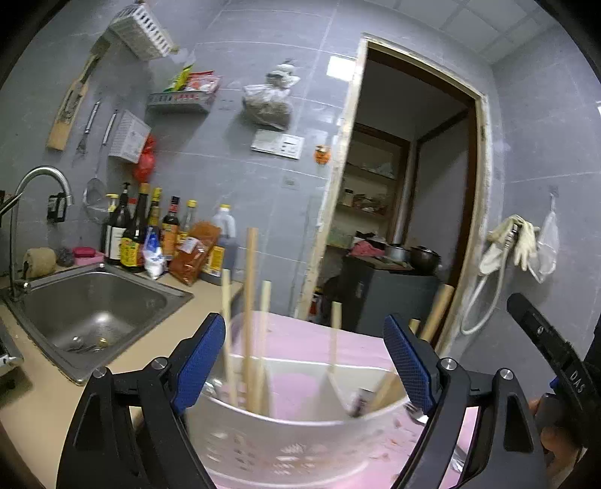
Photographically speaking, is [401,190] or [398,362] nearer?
[398,362]

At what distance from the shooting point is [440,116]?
4.493 ft

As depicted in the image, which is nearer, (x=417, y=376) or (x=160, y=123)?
(x=417, y=376)

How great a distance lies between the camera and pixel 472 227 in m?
0.85

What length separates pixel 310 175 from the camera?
2.494 feet

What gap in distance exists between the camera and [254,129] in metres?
0.73

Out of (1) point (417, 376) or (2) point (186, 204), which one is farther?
(2) point (186, 204)

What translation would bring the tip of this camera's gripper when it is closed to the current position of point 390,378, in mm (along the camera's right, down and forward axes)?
(82, 81, 49)

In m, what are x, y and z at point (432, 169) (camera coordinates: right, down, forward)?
(1.050, -0.679, 1.546)

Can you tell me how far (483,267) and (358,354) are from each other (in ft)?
2.26

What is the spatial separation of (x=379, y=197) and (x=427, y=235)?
2.453 ft

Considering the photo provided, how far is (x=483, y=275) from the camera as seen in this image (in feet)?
2.38

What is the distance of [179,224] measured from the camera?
71.8 cm

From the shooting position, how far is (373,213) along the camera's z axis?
2073 millimetres

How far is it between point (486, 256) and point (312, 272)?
2.413 ft

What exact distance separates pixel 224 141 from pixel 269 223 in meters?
0.35

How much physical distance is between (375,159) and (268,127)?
1.65 m

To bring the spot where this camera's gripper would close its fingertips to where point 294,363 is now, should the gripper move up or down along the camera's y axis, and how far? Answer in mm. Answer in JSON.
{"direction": "down", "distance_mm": 61}

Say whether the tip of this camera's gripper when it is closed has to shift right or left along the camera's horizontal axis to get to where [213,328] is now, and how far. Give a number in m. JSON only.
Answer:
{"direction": "left", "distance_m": 0.041}

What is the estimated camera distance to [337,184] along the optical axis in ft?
2.58

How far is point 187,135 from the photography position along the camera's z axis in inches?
28.14

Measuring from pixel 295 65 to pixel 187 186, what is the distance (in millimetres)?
641

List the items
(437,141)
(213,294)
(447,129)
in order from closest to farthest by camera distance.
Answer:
1. (213,294)
2. (447,129)
3. (437,141)

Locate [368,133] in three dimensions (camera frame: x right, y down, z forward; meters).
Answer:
(0.640, -1.150, 1.934)

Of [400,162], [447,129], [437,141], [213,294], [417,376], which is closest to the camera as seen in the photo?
[417,376]

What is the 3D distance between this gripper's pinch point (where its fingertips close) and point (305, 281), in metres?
0.68

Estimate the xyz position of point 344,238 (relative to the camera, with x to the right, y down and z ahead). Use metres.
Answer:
(0.389, -0.142, 2.075)
